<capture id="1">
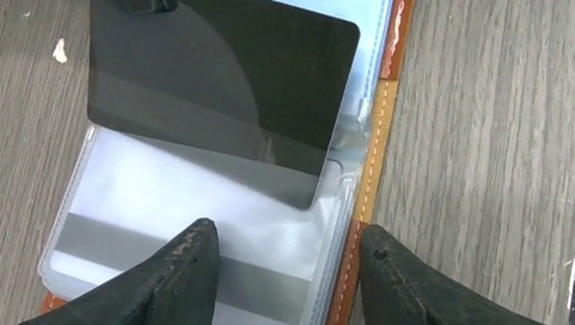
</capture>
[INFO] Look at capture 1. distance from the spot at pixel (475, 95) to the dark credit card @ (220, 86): 3 inches
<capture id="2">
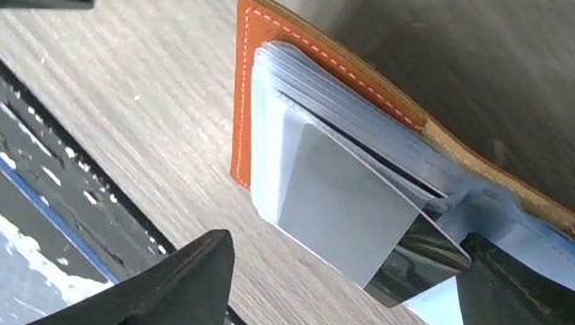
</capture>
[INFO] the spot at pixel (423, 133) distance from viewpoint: 5 inches
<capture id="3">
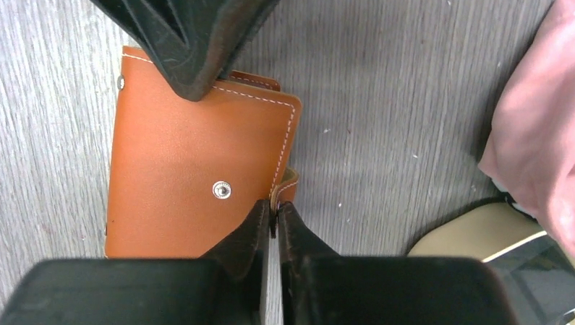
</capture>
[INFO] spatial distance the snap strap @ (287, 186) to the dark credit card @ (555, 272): 7 inches
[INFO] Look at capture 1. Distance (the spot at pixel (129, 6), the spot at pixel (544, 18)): 5 inches
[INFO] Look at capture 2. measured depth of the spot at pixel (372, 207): 5 inches
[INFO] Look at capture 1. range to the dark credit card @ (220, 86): 6 inches
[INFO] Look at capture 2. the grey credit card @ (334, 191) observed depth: 6 inches
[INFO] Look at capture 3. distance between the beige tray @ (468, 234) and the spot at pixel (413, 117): 3 inches
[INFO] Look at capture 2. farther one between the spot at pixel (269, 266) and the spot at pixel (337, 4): the spot at pixel (269, 266)
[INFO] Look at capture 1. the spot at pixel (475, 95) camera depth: 6 inches
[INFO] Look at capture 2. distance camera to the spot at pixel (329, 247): 6 inches
